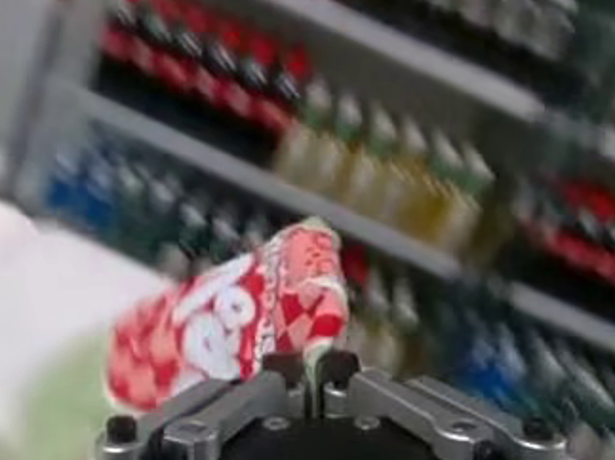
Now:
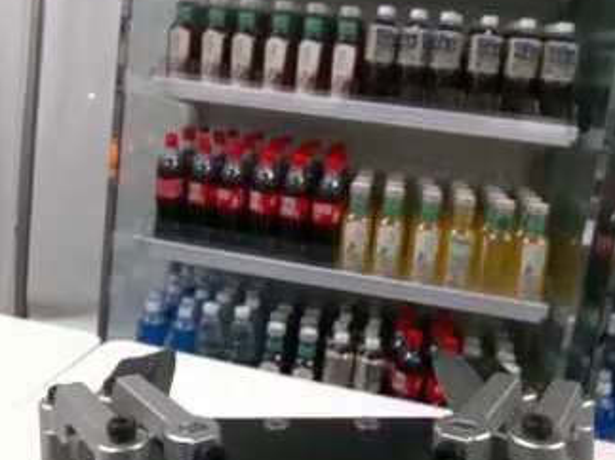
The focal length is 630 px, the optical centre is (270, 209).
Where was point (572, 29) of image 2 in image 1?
[572, 2]
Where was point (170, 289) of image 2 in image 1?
[87, 147]
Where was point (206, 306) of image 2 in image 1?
[126, 179]
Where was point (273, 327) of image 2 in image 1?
[189, 214]
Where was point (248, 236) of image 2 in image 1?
[187, 116]
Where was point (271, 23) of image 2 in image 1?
out of view
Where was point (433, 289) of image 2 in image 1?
[356, 218]
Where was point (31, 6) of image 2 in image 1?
out of view
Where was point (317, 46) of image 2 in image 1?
out of view
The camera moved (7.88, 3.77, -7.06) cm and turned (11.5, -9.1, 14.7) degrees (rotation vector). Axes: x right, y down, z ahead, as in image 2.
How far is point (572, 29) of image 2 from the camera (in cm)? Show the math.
Same point in image 1: (572, 2)
Lens distortion: small
Without the rotation = (572, 2) rotated by (-11.5, 9.1, -14.7) degrees = (632, 39)
Shift in x = 632 − 572 = 60 px
Pixels from centre = 632 − 270 = 362 px
Depth = (focal length × move right − pixels from centre × move ahead) / shift = (630 × 7.88 − 362 × (-7.06)) / 60 = (4964.4 − (-2555.72)) / 60 = 7520.12 / 60 = 125.3 cm
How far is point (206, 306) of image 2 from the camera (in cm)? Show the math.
Same point in image 1: (126, 179)
Lens distortion: small
Without the rotation = (126, 179) rotated by (-11.5, 9.1, -14.7) degrees = (240, 329)
Shift in x = 240 − 206 = 34 px
Pixels from centre = 240 − 270 = -30 px
Depth = (focal length × move right − pixels from centre × move ahead) / shift = (630 × 7.88 − (-30) × (-7.06)) / 34 = (4964.4 − 211.8) / 34 = 4752.6 / 34 = 139.8 cm
